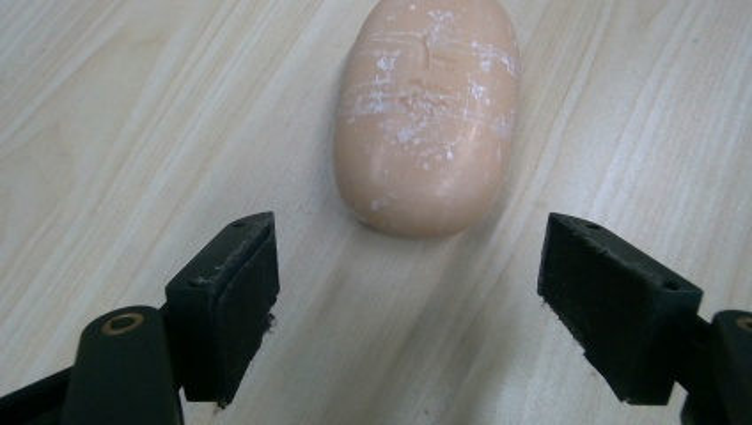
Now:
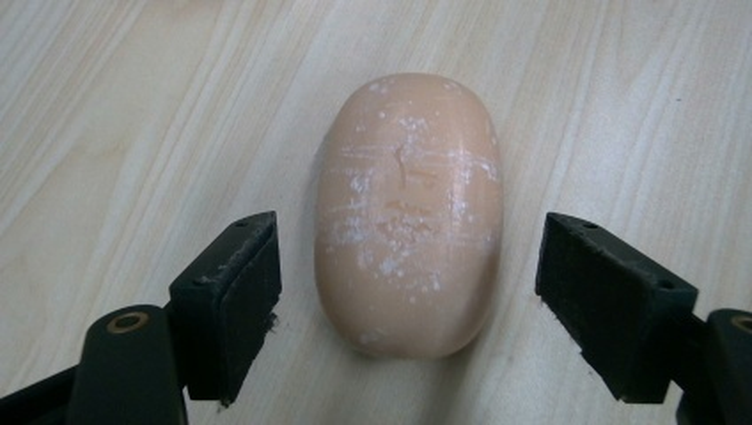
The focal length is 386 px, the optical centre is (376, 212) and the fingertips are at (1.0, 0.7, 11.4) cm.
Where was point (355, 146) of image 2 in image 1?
[385, 32]
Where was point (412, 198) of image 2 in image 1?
[434, 78]
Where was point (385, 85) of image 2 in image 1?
out of view
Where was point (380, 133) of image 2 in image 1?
[409, 22]
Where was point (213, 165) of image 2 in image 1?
[245, 61]
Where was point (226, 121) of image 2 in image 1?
[261, 23]
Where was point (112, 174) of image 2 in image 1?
[149, 60]
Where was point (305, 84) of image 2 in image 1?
out of view
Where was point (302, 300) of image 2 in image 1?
[316, 186]
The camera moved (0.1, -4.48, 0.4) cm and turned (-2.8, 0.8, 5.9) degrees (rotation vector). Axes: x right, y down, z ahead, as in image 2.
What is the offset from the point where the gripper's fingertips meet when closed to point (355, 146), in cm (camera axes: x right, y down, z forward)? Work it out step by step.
Same point in image 1: (385, 32)
Lens distortion: small
With the camera's turn undone = (385, 32) rotated by (2.8, -0.8, -5.9) degrees = (360, 9)
Shift in y = 9 - 146 = -137 px
Pixels from centre = 9 - 212 = -203 px
Depth = (focal length · move down - pixels from centre · move ahead) / shift = (386 · (-4.48) - (-203) · 0.4) / (-137) = (-1729.28 - (-81.2)) / (-137) = -1648.08 / (-137) = 12.0 cm
Right of the camera = (x - centre x) · depth / focal length = (355 - 376) · 12.0 / 386 = -0.7 cm
Down from the camera = (y - centre y) · depth / focal length = (146 - 212) · 12.0 / 386 = -2.1 cm
Offset = (right, down, depth) - fingertips = (-0.7, -2.1, 12.0) - (1.0, 0.7, 11.4) = (-1.7, -2.8, 0.6) cm
Is that point where the fingertips would close? no
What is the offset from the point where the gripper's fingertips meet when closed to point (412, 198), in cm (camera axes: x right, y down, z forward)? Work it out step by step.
Same point in image 1: (434, 78)
Lens distortion: small
With the camera's turn undone = (434, 78) rotated by (2.8, -0.8, -5.9) degrees = (414, 52)
Shift in y = 52 - 198 = -146 px
Pixels from centre = 52 - 212 = -160 px
Depth = (focal length · move down - pixels from centre · move ahead) / shift = (386 · (-4.48) - (-160) · 0.4) / (-146) = (-1729.28 - (-64)) / (-146) = -1665.28 / (-146) = 11.4 cm
Right of the camera = (x - centre x) · depth / focal length = (412 - 376) · 11.4 / 386 = 1.1 cm
Down from the camera = (y - centre y) · depth / focal length = (198 - 212) · 11.4 / 386 = -0.4 cm
Offset = (right, down, depth) - fingertips = (1.1, -0.4, 11.4) - (1.0, 0.7, 11.4) = (0.1, -1.1, 0.0) cm
Is that point where the fingertips would close? maybe
